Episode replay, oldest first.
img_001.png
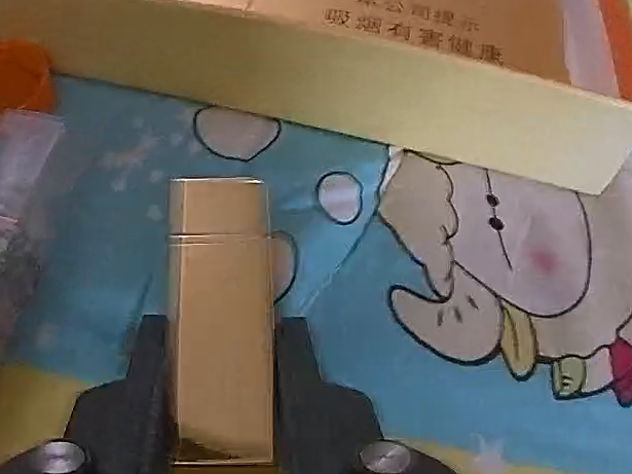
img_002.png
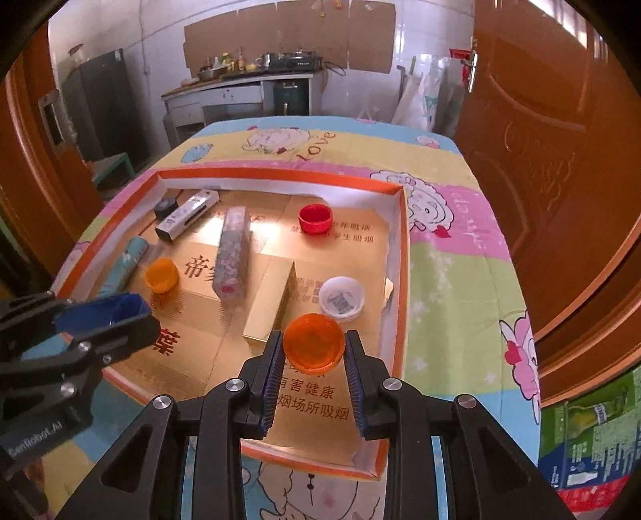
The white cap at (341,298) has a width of 30 mm.
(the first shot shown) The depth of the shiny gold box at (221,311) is 114 mm.
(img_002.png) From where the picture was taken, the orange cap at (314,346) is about 116 mm away.
